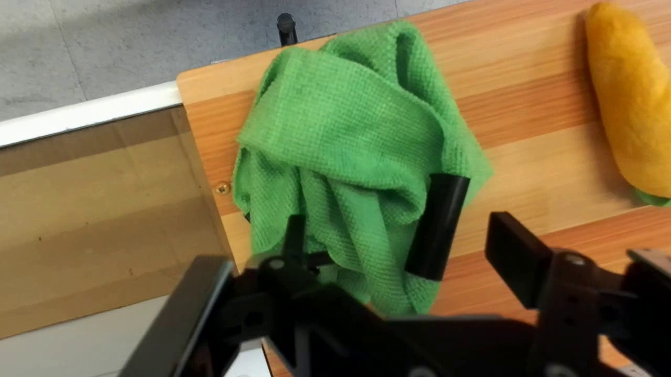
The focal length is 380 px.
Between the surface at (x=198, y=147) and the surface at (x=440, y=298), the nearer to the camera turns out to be the surface at (x=198, y=147).
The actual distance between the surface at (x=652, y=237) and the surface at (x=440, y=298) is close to 13.1 centimetres.
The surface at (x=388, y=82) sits 15.0 centimetres from the camera.
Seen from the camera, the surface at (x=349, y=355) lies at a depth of 7.8 centimetres.
